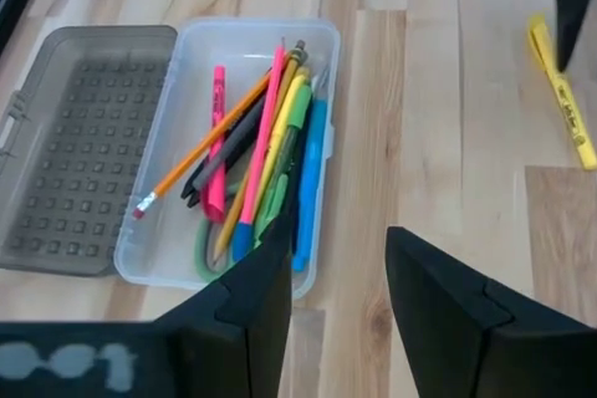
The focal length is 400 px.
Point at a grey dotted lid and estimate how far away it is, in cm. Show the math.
Pixel: (45, 215)
Opposite edges: (31, 269), (95, 26)
Span in the image = sqrt((95 - 31)^2 + (269 - 26)^2) = 251 px
Actual span ≈ 21.6 cm
Distance = focal length * actual span / span in the image = 400 * 21.6 / 251 = 34.4 cm
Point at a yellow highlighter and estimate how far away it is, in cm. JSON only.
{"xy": [540, 32], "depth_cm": 32.1}
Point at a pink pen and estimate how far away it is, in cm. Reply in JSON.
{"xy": [213, 194], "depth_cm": 28.5}
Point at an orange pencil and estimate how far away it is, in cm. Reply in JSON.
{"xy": [251, 95], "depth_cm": 31.4}
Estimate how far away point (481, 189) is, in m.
0.29
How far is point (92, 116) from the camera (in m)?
0.36
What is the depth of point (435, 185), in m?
0.29
